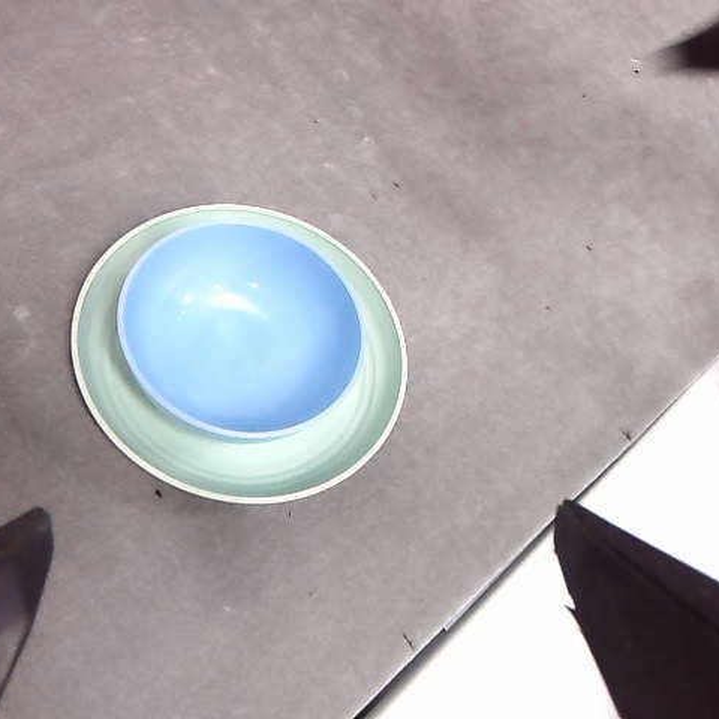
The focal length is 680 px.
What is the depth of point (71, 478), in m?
0.369
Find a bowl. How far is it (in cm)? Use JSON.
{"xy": [240, 322], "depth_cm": 43.5}
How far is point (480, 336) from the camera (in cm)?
48.4
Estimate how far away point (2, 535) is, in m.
0.108
